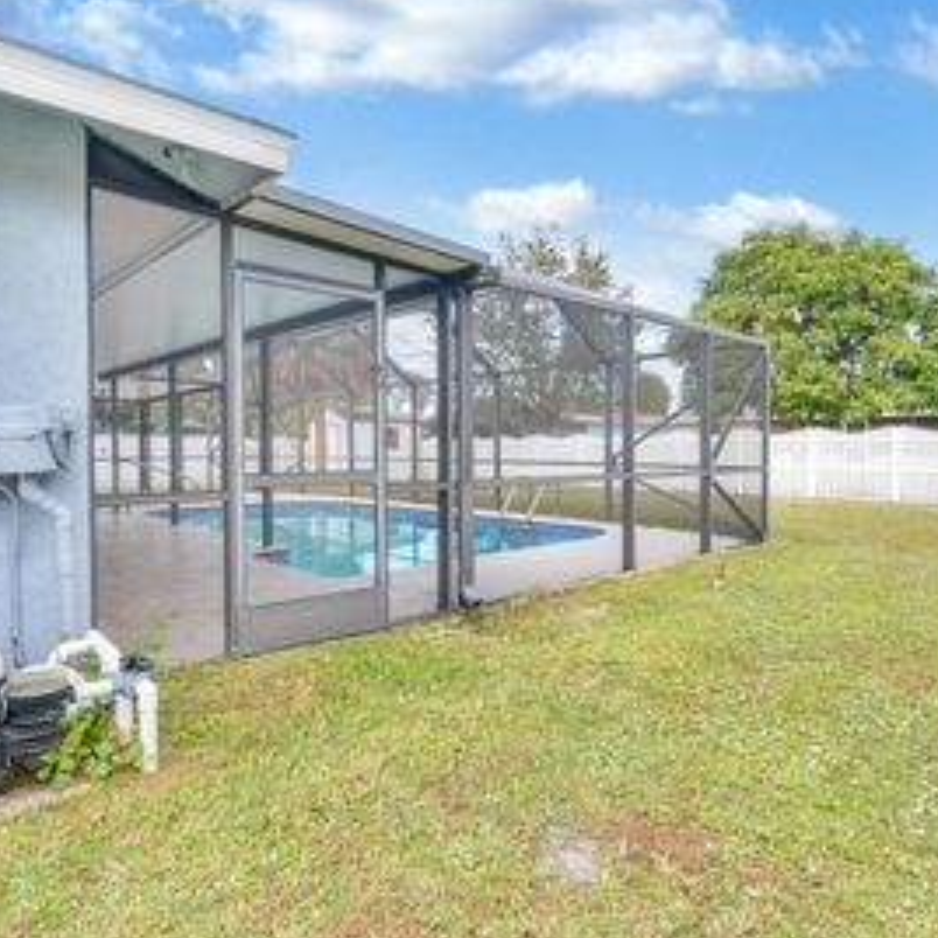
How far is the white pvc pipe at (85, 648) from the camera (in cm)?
306.1
